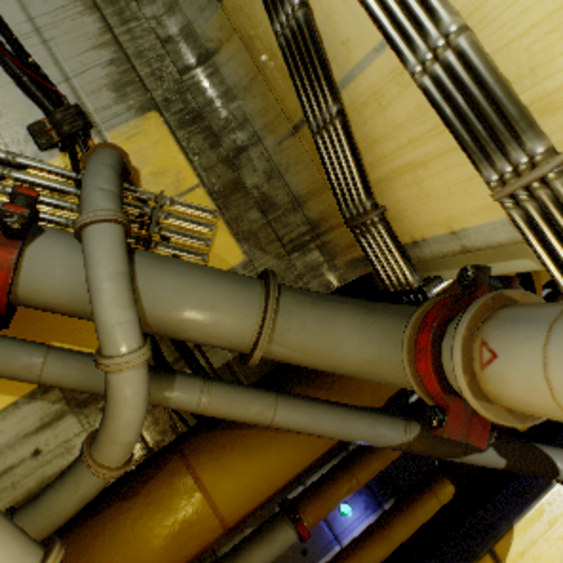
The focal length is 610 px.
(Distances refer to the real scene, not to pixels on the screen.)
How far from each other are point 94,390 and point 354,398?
5.95ft

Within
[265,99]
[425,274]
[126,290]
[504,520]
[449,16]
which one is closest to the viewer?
[449,16]

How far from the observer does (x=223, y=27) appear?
14.3ft

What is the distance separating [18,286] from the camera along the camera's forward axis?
3507mm

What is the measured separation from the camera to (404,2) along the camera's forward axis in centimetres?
246

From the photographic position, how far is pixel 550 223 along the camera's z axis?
2.52 meters

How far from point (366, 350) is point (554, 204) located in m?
1.60

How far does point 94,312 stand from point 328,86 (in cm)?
186

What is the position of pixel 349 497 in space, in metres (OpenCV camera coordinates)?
(0.52, 1.62, 4.84)

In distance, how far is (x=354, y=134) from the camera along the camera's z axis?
368 centimetres

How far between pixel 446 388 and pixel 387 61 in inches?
66.6

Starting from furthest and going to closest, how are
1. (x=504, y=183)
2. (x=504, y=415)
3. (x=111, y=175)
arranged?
(x=111, y=175)
(x=504, y=415)
(x=504, y=183)

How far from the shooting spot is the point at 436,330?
3122 mm

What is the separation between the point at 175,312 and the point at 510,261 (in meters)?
1.95

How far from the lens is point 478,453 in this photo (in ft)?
15.2

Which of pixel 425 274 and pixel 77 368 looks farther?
pixel 425 274

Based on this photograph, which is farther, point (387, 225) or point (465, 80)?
point (387, 225)

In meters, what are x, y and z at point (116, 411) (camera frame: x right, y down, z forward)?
(-0.94, 0.72, 3.59)

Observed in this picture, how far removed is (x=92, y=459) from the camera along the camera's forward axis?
12.3ft

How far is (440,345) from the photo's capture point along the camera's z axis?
123 inches

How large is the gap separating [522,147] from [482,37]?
490mm

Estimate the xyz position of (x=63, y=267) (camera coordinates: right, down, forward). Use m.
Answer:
(-1.25, -0.10, 3.53)

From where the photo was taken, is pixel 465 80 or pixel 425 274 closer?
pixel 465 80
